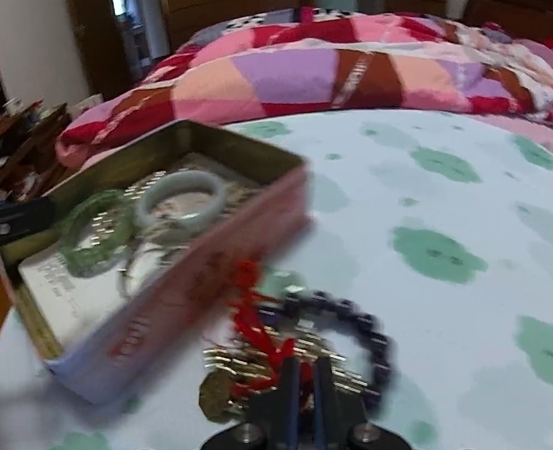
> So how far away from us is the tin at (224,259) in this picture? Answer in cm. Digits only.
18.7
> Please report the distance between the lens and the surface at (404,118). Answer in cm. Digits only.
36.2
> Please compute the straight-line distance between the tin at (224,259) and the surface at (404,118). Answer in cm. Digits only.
28.9
